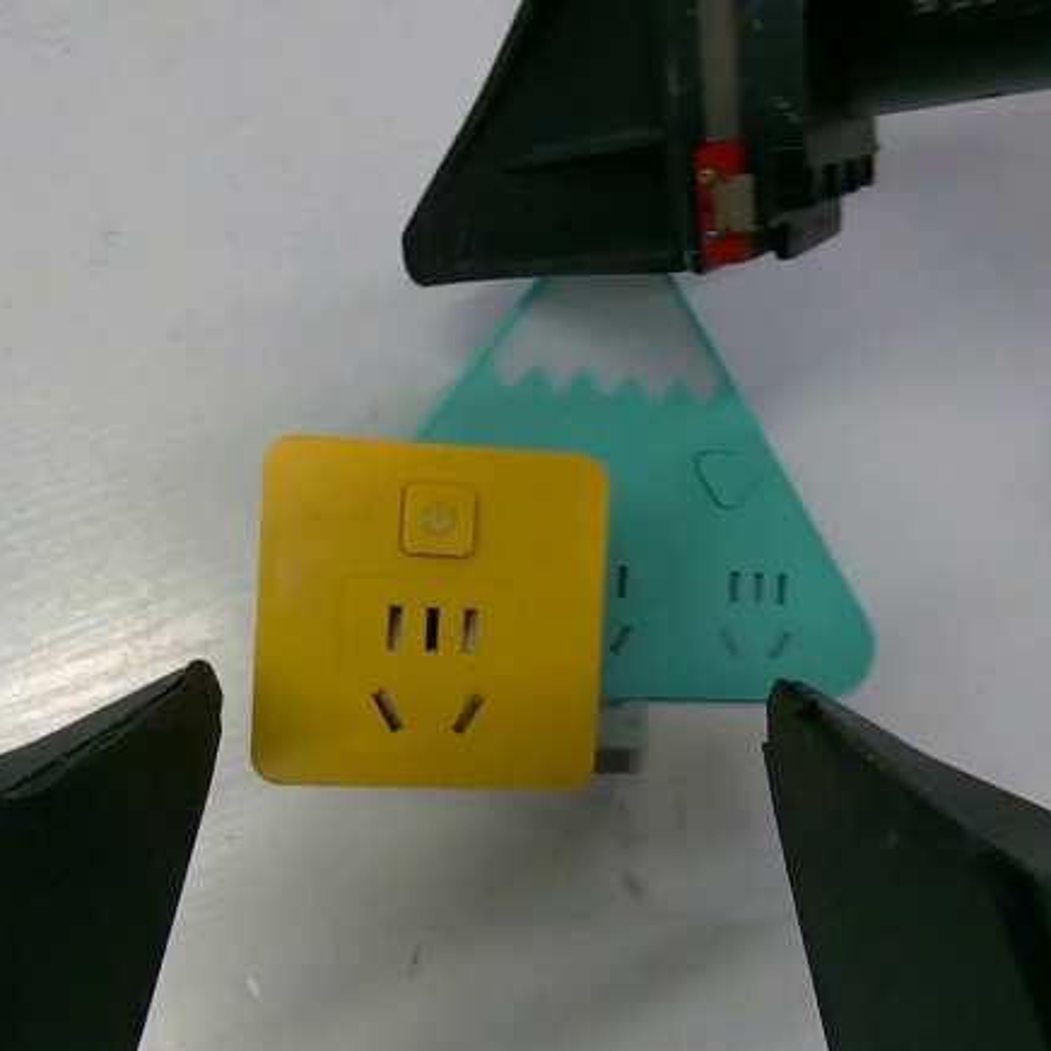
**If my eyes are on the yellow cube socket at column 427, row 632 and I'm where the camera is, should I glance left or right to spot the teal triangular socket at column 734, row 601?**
right

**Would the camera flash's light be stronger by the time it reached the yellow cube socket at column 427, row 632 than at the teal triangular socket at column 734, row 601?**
yes

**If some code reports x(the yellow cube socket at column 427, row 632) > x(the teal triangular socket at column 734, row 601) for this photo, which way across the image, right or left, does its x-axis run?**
left

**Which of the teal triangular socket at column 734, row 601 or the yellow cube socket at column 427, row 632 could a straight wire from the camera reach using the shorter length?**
the yellow cube socket

